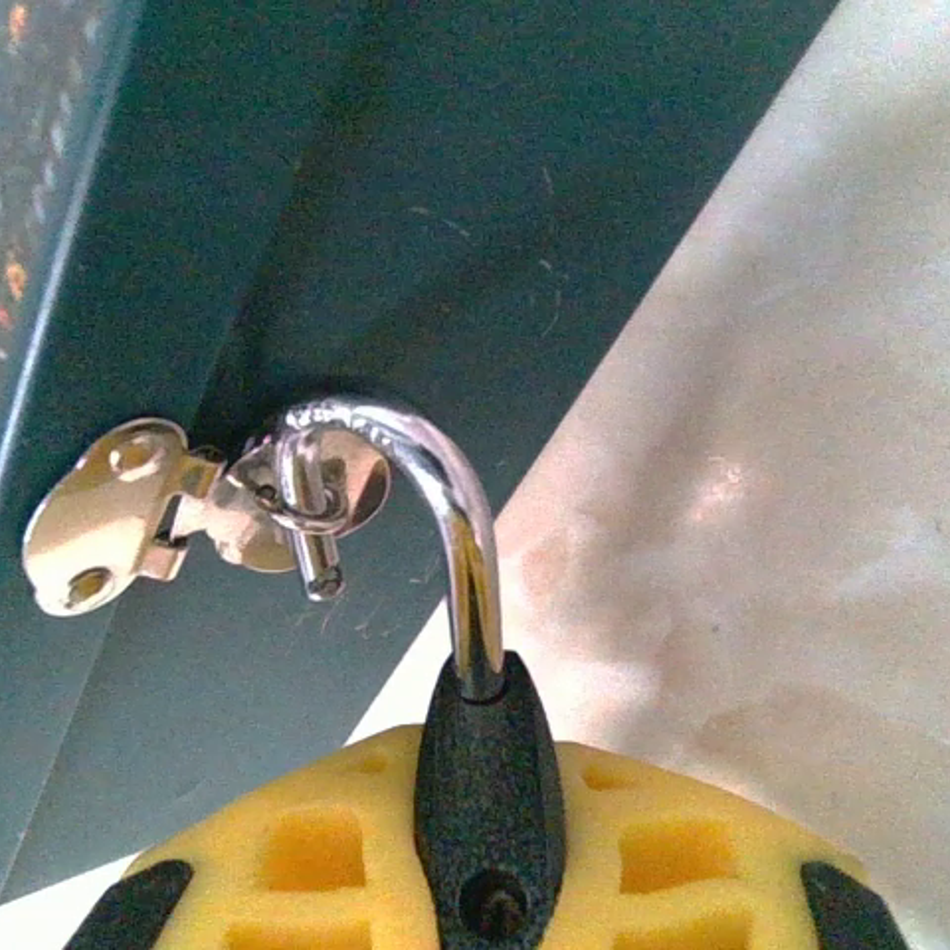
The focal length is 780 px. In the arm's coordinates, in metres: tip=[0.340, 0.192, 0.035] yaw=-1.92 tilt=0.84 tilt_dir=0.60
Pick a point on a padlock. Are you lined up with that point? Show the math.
Padlock: pixel (491, 762)
Where the gripper would land, going straight down: (584, 727)
Offset right in the picture ≈ 0.013 m, after correcting for the viewing angle (in raw pixels, the point is left of the landing spot)
Offset up in the picture ≈ 0.008 m, after correcting for the viewing angle (in raw pixels, the point is below the landing spot)
Picture right, in the arm's axes = (cos(yaw), sin(yaw)) = (cos(-1.92), sin(-1.92)) = (-0.342, -0.940)
Picture up, in the arm's axes = (-sin(yaw), cos(yaw)) = (0.940, -0.342)
Move = offset right · picture right + offset up · picture up = 0.013 · (-0.342, -0.940) + 0.008 · (0.940, -0.342) = (0.003, -0.015) m
Goal = tip + move = (0.340, 0.192) + (0.003, -0.015) = (0.343, 0.177) m
Length of the move = √(0.003² + (-0.015)²) = 0.015 m
Lined up (within 0.02 m)? 0.015 < 0.02, so yes
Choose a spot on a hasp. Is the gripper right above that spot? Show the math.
Hasp: pixel (123, 517)
Where the gripper would land, going straight down: (584, 727)
Offset right in the picture ≈ -0.013 m
Offset up in the picture ≈ 0.033 m
Picture right, in the arm's axes = (cos(yaw), sin(yaw)) = (cos(-1.92), sin(-1.92)) = (-0.342, -0.940)
Picture up, in the arm's axes = (-sin(yaw), cos(yaw)) = (0.940, -0.342)
Move = offset right · picture right + offset up · picture up = -0.013 · (-0.342, -0.940) + 0.033 · (0.940, -0.342) = (0.035, 0.001) m
Goal = tip + move = (0.340, 0.192) + (0.035, 0.001) = (0.375, 0.193) m
Length of the move = √(0.035² + 0.001²) = 0.035 m
Lined up (within 0.02 m)? 0.035 ≥ 0.02, so no
